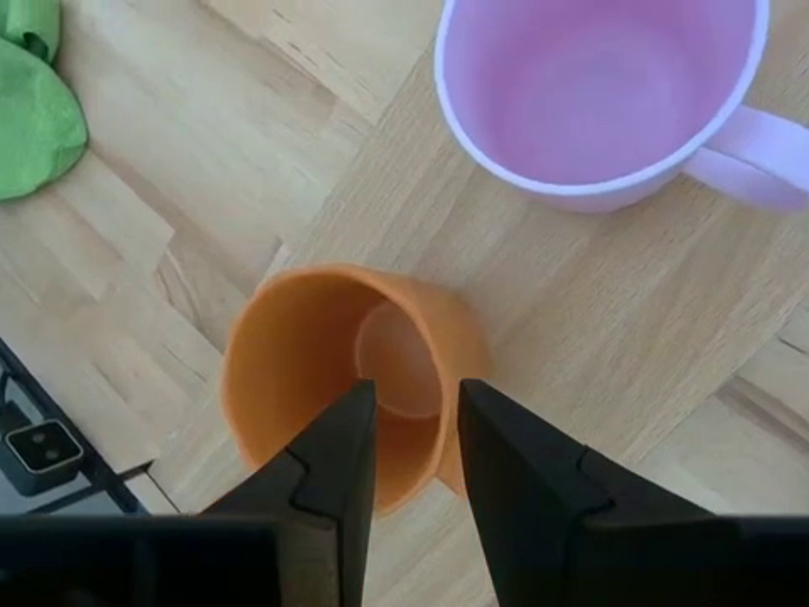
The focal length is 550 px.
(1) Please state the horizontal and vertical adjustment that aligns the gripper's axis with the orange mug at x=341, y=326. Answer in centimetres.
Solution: 2.7cm to the left, 4.2cm down
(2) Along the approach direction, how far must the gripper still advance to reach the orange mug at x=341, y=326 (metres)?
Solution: 0.141m
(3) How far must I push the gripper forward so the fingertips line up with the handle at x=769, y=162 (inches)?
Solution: 1.9in
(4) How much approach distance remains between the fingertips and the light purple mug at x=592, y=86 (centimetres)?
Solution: 14.6cm
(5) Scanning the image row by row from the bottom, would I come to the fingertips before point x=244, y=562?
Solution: No
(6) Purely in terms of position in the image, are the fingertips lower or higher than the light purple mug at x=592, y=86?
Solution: Lower
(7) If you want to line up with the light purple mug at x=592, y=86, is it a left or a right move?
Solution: Right
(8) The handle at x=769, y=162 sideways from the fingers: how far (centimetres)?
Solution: 9.2cm to the right
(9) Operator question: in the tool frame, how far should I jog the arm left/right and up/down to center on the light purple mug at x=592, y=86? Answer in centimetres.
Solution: 7.9cm to the right, 6.2cm up
